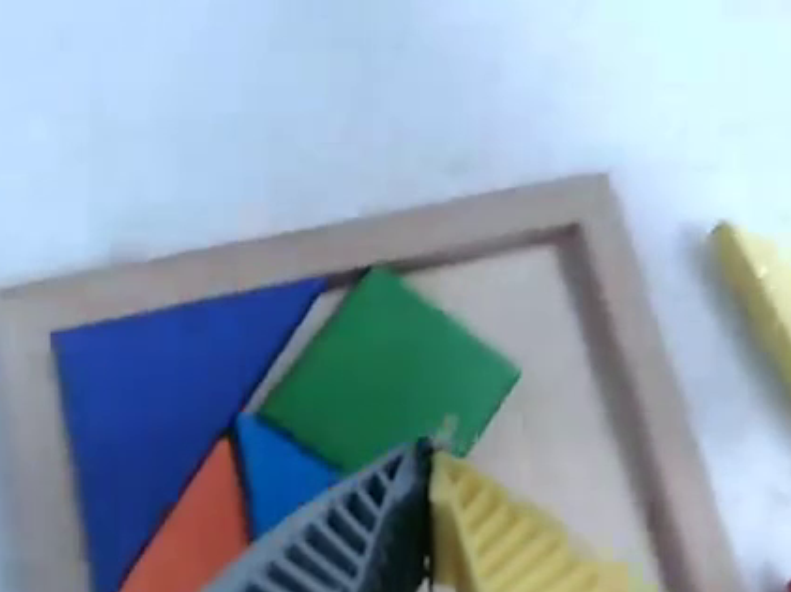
Which way along the image's horizontal axis does the large blue triangle near (162, 388) need to go to meet the square wooden tray near (638, 381)? Reply with left or right.

right

From the camera's view, to reach the large blue triangle near (162, 388), which way must the green square travel horizontally?

left

Estimate the width of the green square: is it above 8 centimeters? True or false?

False

For moving the small blue triangle near (282, 463) to the green square, state the direction in the image: up or down.

up

The square wooden tray near (638, 381) is the target. Which way does the small blue triangle near (282, 463) have to move in the image to reach it, right or left?

right

